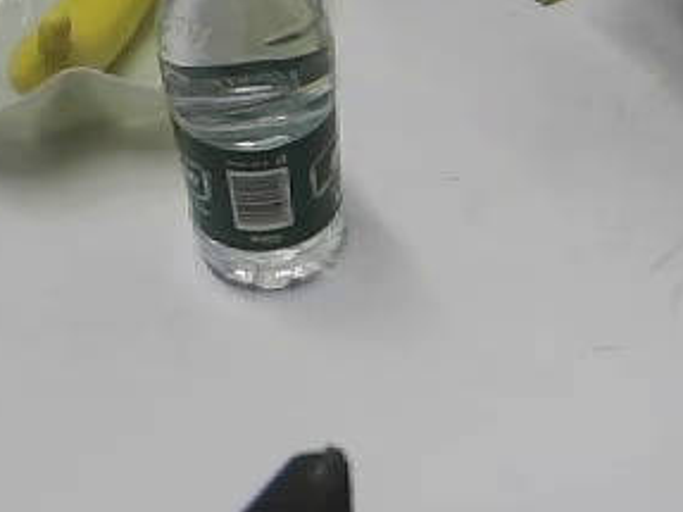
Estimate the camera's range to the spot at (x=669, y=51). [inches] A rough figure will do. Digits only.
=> 22
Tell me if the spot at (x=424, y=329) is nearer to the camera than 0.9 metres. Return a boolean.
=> true
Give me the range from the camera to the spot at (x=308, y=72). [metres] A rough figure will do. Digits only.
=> 0.39
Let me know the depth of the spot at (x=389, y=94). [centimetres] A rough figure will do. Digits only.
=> 54
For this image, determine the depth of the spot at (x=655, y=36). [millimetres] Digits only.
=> 556
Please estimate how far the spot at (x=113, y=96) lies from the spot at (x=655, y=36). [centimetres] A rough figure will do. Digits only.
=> 26
